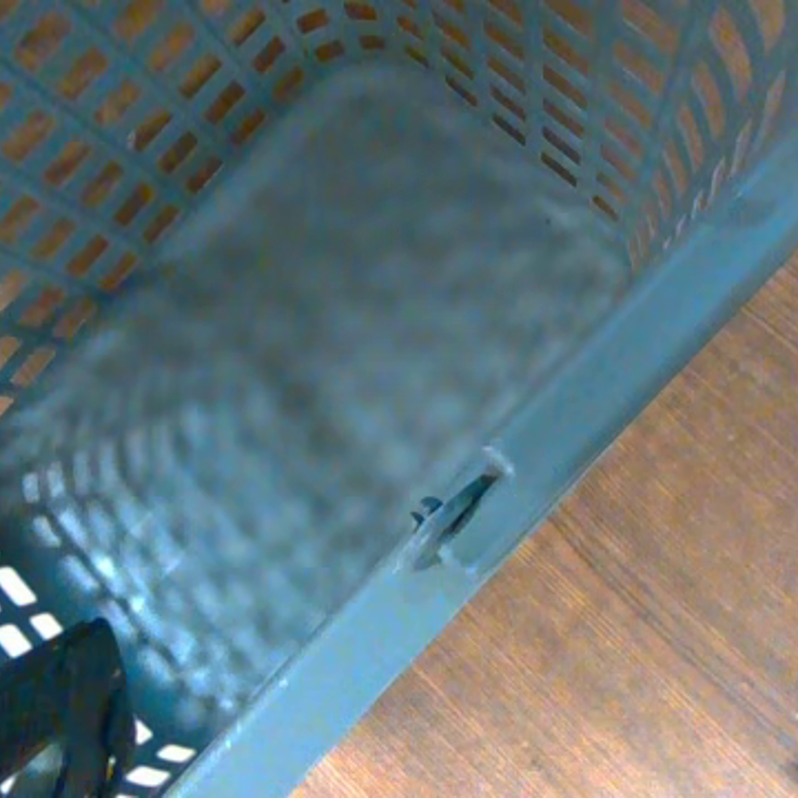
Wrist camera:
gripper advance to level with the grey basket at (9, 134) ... 9.3 in
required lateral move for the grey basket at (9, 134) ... left
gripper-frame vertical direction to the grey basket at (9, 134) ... up
